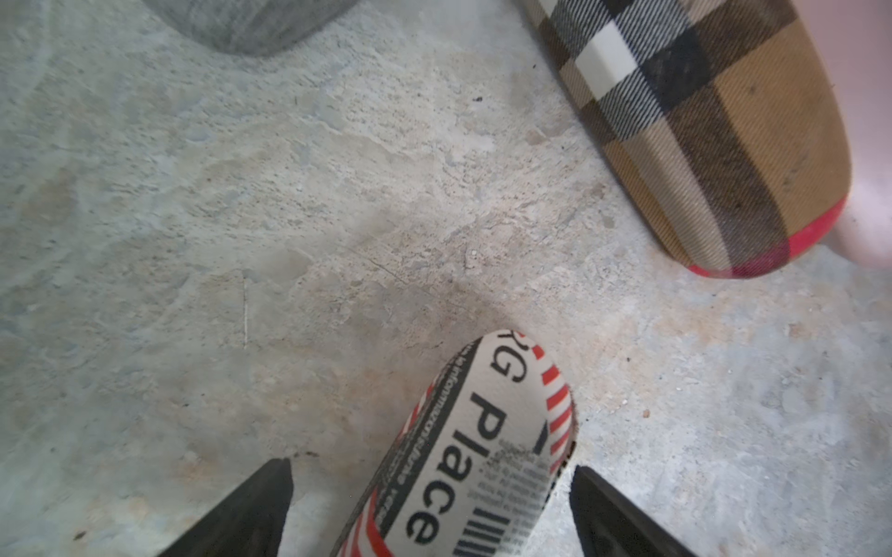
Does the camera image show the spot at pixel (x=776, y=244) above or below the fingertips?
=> The spot at pixel (x=776, y=244) appears above the fingertips in the camera image.
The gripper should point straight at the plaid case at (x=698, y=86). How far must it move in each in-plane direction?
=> The horizontal and vertical correction to target the plaid case at (x=698, y=86) is 87 millimeters to the right and 99 millimeters up.
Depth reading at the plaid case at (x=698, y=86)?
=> The plaid case at (x=698, y=86) appears at a camera distance of 102 millimeters.
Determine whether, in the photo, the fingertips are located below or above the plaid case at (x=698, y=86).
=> In the photo, the fingertips are below the plaid case at (x=698, y=86).
